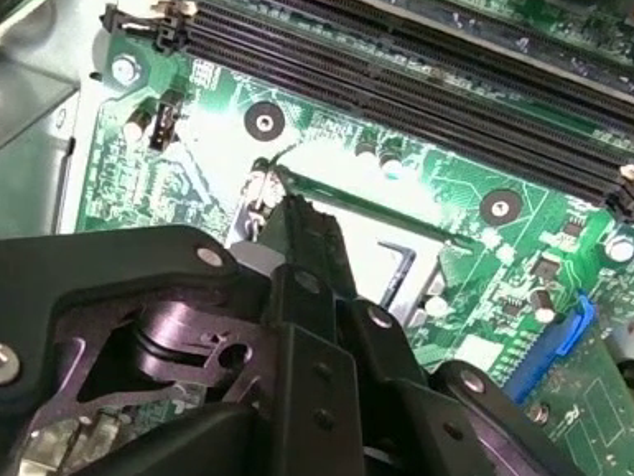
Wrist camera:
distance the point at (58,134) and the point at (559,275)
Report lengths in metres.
Measured in 3D, the distance from the point at (58,134) to the point at (559,275) is 0.162 m.
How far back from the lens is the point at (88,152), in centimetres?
The estimated depth of the point at (88,152) from the camera is 20.3 cm.
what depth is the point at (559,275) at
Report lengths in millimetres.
The distance between the lens and the point at (559,275) is 212 mm.
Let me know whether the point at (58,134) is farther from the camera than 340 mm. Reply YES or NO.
NO
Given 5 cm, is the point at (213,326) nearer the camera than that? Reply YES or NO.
NO
